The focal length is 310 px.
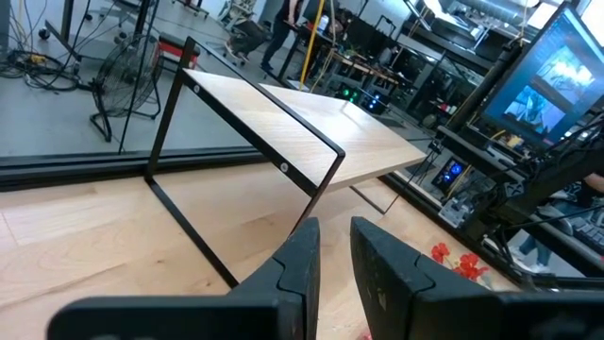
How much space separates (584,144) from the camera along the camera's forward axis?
530 mm

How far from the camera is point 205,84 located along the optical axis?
306mm

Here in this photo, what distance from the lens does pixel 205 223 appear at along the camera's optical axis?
36.4cm

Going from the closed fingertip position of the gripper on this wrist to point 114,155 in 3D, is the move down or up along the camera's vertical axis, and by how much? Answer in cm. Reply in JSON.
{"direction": "up", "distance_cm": 4.1}

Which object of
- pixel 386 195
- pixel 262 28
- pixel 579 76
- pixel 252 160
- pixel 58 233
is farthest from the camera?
pixel 262 28

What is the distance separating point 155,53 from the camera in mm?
1935

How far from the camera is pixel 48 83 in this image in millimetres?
1860

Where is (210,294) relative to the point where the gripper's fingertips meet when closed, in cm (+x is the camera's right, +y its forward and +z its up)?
(-9.9, 18.0, -9.6)

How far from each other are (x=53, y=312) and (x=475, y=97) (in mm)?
1404

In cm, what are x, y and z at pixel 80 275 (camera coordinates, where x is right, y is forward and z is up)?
(-18.2, 24.5, -8.3)

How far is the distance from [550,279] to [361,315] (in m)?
0.517

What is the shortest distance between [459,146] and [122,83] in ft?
6.087

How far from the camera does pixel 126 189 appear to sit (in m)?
0.349

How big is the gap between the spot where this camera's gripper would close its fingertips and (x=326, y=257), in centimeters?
32.6

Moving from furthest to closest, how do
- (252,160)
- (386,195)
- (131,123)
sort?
(131,123) → (386,195) → (252,160)

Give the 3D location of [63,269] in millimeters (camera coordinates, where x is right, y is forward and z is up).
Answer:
(-194, 243, -77)

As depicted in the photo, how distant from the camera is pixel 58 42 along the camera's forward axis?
2302 mm

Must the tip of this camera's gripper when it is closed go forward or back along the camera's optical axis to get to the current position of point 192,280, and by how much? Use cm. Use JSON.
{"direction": "forward", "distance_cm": 18.2}

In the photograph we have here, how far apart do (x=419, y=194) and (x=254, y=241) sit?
1.857ft

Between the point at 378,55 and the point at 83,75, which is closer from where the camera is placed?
the point at 83,75

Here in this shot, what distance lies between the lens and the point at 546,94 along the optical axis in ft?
4.086

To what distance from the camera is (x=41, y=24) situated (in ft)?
7.481

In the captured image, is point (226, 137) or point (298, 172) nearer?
point (298, 172)

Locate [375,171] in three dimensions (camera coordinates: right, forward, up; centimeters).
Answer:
(8.1, 35.0, 0.2)

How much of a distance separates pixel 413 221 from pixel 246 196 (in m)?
0.404

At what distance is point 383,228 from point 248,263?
12.49 inches
